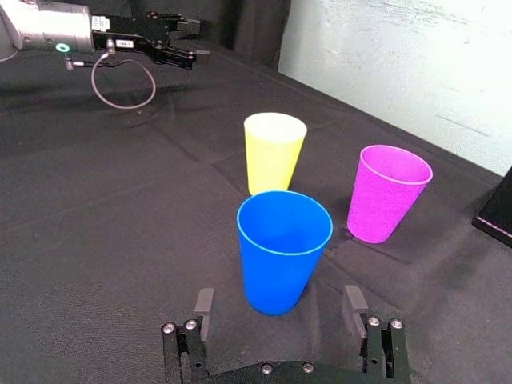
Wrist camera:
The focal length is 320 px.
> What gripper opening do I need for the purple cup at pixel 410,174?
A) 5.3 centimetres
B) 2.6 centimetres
A) 5.3 centimetres
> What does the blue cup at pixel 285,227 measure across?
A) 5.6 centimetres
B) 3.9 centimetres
A) 5.6 centimetres
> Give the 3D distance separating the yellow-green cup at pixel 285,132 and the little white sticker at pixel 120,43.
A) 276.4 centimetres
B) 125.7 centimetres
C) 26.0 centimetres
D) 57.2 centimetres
C) 26.0 centimetres
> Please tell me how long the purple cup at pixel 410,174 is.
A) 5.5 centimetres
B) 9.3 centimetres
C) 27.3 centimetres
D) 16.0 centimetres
B) 9.3 centimetres
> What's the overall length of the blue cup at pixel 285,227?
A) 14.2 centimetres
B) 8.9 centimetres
B) 8.9 centimetres
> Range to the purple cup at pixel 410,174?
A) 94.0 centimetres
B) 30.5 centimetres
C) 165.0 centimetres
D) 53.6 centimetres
B) 30.5 centimetres
